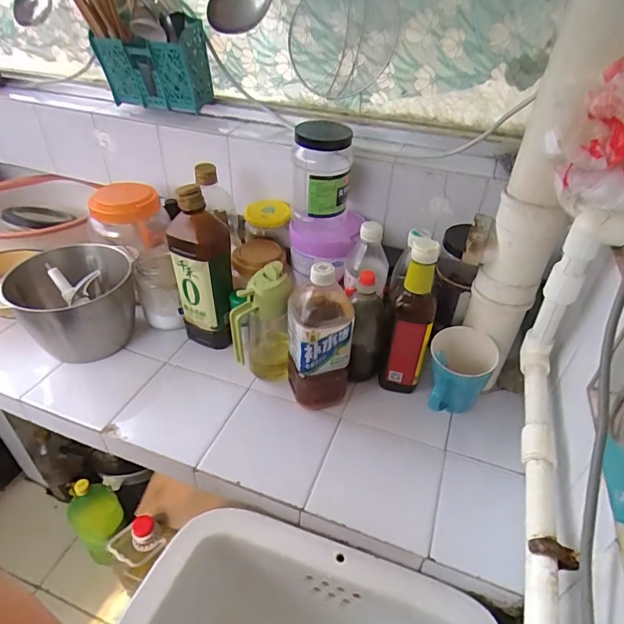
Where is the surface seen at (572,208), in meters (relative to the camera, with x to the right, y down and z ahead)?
(0.288, -0.115, 0.484)

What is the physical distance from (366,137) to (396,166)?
10.3 cm

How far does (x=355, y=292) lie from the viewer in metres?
0.652

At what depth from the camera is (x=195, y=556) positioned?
536mm

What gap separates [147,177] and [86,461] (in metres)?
0.771

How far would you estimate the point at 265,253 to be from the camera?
703mm

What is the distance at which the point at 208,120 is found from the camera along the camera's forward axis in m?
0.826

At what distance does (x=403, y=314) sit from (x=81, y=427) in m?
0.482

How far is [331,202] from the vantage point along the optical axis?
0.678 m

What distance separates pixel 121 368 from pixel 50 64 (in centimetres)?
73.1

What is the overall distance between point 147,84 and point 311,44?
1.043 ft

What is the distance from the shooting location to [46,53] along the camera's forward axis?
0.941m

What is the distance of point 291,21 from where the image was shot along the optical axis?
716mm

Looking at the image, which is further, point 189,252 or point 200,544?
point 189,252

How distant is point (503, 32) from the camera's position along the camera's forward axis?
0.640m

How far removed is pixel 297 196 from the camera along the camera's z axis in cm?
70.9

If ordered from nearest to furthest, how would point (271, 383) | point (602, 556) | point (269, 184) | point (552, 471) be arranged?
1. point (602, 556)
2. point (552, 471)
3. point (271, 383)
4. point (269, 184)

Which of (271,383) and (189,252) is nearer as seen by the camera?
(189,252)

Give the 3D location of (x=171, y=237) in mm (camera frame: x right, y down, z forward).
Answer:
(-205, -110, 640)

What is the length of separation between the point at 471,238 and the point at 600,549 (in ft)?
1.153

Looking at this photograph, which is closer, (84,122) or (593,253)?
(593,253)

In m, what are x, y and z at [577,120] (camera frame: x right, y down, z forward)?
(0.256, -0.184, 0.422)

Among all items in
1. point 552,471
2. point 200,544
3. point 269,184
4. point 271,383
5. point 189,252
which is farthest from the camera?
point 269,184
